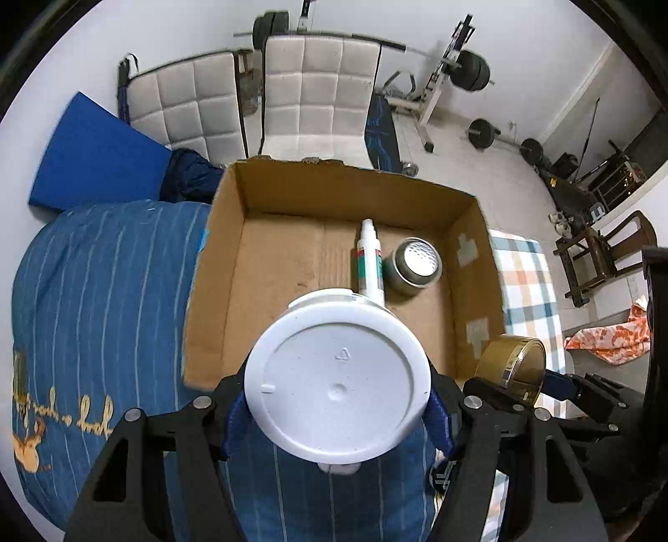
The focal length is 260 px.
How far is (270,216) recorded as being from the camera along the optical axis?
1.231 ft

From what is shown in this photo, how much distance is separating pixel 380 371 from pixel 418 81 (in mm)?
2136

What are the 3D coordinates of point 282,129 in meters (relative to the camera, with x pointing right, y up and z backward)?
(-0.194, 0.576, -0.828)

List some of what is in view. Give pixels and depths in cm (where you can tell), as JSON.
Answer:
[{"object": "open cardboard box", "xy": [217, 267], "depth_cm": 27.3}, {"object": "blue striped cover", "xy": [105, 292]}, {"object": "white plastic jar", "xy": [337, 382], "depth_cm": 8.7}]

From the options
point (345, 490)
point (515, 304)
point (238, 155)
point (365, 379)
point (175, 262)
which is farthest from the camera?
point (238, 155)

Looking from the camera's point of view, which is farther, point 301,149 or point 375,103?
point 375,103

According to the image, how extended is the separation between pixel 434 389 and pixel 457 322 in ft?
0.958

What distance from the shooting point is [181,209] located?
0.357m

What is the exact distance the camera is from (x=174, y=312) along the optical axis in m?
0.307

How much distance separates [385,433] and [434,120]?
7.704ft

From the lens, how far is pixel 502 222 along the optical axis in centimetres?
146.3

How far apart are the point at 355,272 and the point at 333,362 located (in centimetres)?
28.5

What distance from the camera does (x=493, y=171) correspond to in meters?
1.657

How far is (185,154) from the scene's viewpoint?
25.58 inches

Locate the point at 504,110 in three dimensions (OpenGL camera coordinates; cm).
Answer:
(155.2, 157.2, -154.6)

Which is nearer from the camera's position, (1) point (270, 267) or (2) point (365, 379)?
(2) point (365, 379)

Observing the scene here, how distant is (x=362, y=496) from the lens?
261mm

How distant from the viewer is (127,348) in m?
0.274
